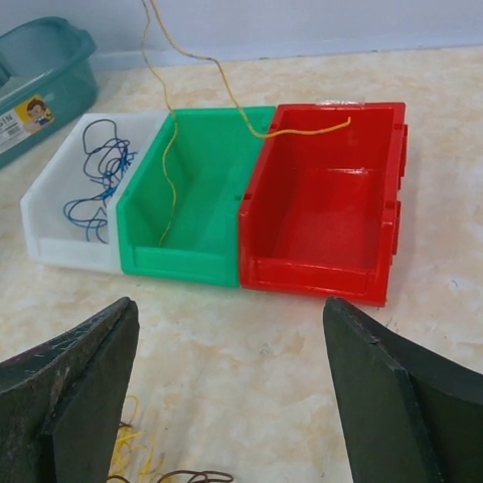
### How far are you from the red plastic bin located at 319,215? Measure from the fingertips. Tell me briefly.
Estimated at 11.8 inches.

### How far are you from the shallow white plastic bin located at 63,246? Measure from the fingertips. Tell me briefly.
Estimated at 13.5 inches.

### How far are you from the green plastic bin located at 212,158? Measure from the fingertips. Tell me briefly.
Estimated at 14.7 inches.

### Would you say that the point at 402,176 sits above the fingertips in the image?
Yes.

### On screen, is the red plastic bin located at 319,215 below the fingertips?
No.

